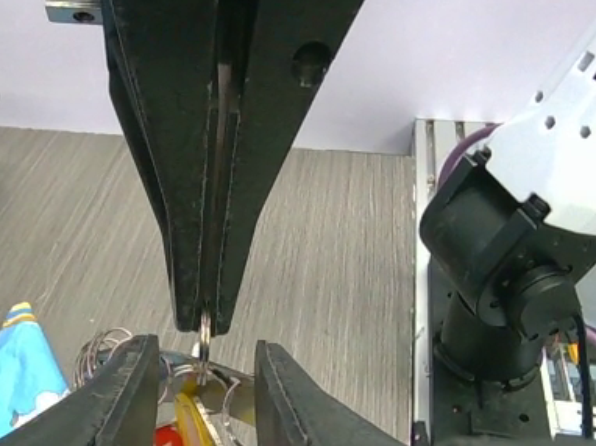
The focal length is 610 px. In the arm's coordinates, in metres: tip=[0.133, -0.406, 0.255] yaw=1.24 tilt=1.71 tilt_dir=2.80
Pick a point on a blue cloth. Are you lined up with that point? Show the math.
Blue cloth: pixel (19, 382)
Where the gripper would land if lowered straight down: (212, 413)
Gap right in the picture ≈ -0.152 m
Gap up in the picture ≈ 0.165 m
Picture right, in the arm's axes = (cos(yaw), sin(yaw)) = (cos(1.24), sin(1.24)) = (0.325, 0.946)
Picture up, in the arm's axes = (-sin(yaw), cos(yaw)) = (-0.946, 0.325)
Move = gap right × picture right + gap up × picture up = -0.152 × (0.325, 0.946) + 0.165 × (-0.946, 0.325) = (-0.205, -0.090) m
Goal = tip + move = (0.133, -0.406) + (-0.205, -0.090) = (-0.072, -0.496) m
Length of the move = √((-0.205)² + (-0.090)²) = 0.224 m
Lined up (within 0.02 m)? 0.224 ≥ 0.02, so no
